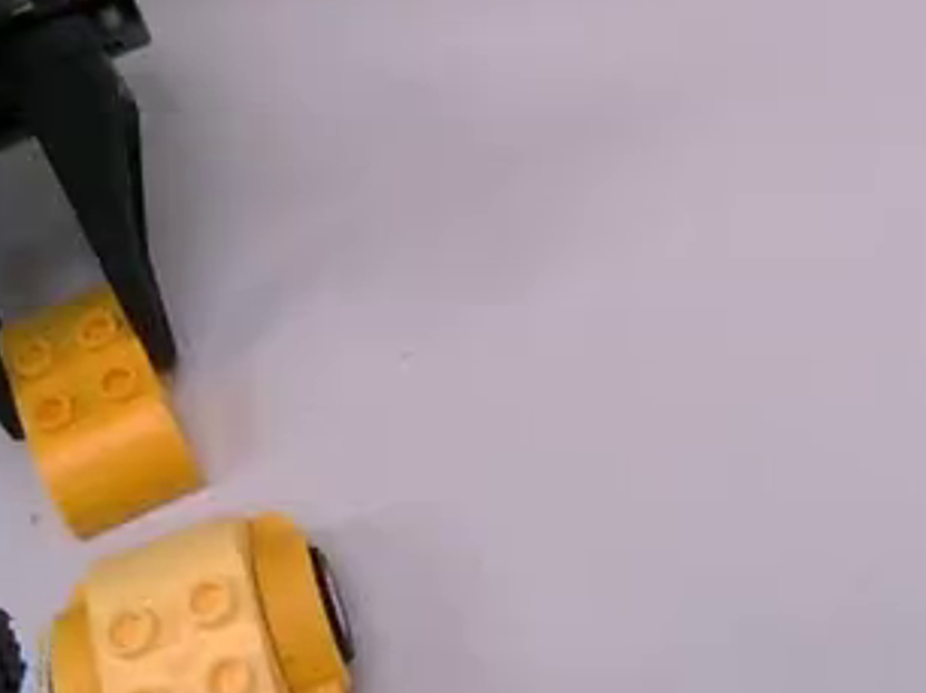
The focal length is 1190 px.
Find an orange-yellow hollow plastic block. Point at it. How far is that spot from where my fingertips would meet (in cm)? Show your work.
Where the fingertips would meet: pixel (590, 664), depth: about 9.5 cm
Orange-yellow hollow plastic block: pixel (104, 434), depth: about 27.8 cm
Ahead = object depth - fingertip depth = 27.8 - 9.5 = 18.3 cm
Right of the fingertips: about -11.3 cm
Down from the fingertips: about 1.3 cm
Total distance = sqrt(ahead^2 + right^2 + down^2) = sqrt(18.3^2 + (-11.3)^2 + 1.3^2) = 21.5 cm
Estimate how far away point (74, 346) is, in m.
0.29
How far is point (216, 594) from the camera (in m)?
0.24
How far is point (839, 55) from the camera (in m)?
0.38
